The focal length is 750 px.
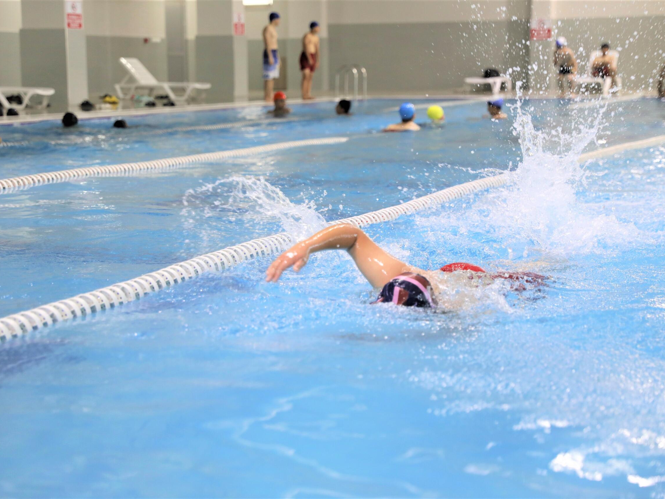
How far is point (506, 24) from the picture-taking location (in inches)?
780

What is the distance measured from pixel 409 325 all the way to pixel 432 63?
19.1 meters

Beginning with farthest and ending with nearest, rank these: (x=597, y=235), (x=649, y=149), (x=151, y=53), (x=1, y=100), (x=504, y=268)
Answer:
(x=151, y=53) → (x=1, y=100) → (x=649, y=149) → (x=597, y=235) → (x=504, y=268)

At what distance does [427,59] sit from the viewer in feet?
69.3

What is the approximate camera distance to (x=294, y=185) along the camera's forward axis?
689cm

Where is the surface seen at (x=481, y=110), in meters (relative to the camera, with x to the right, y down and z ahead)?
(2.90, -2.72, 14.61)

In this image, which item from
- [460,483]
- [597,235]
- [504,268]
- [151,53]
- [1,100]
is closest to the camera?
[460,483]

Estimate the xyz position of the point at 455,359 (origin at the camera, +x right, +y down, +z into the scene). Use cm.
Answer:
(46, 41, 281)

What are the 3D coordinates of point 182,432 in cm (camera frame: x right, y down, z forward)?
(-47, 57, 232)

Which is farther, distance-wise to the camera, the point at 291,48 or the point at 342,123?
the point at 291,48

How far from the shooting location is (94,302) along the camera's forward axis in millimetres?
3365

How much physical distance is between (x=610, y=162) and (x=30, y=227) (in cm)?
618

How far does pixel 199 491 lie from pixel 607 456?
117 cm

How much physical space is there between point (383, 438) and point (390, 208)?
3.45 meters

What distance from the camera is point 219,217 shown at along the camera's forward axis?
5.48m

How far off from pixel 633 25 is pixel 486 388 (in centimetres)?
1895

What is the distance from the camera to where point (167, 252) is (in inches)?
174

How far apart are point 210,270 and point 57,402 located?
159cm

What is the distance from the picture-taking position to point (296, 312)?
3.35 meters

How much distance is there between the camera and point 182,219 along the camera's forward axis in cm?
538

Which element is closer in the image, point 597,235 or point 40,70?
point 597,235

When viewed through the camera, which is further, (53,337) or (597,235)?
(597,235)

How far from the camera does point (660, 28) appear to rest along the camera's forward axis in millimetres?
18864
